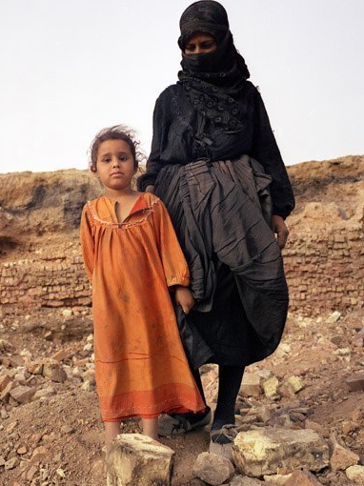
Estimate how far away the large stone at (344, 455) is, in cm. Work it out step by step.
Endpoints: (334, 434), (334, 471)
Real size ≈ 17.5 cm
Size in the image = 471 − 434 = 37 px
Focal length ≈ 520 px
Distance = focal length × real size / size in the image = 520 × 17.5 / 37 = 245.9 cm
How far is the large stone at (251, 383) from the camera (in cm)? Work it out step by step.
Endpoints: (248, 371), (248, 397)
Real size ≈ 21.8 cm
Size in the image = 397 − 371 = 26 px
Distance = focal length × real size / size in the image = 520 × 21.8 / 26 = 436.0 cm
